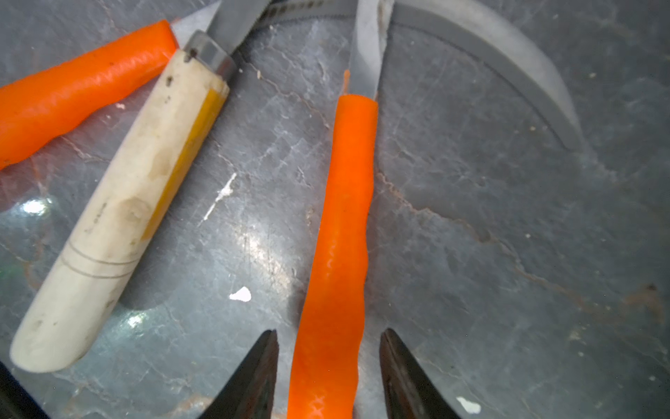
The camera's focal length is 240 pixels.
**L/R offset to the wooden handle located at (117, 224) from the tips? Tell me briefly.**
Looks like 3.1 inches left.

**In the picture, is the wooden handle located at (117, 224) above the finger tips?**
Yes.

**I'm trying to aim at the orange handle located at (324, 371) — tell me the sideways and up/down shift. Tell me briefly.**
Just 0.1 inches left and 0.1 inches down.

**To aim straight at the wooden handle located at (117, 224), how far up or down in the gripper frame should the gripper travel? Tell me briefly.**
Shift 1.7 inches up to line up.

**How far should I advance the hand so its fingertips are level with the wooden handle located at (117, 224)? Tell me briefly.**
0.5 inches along the approach axis.

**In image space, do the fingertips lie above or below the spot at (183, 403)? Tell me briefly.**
In the 2D image, the fingertips are above the spot at (183, 403).

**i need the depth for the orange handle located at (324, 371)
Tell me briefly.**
About 3.5 inches.

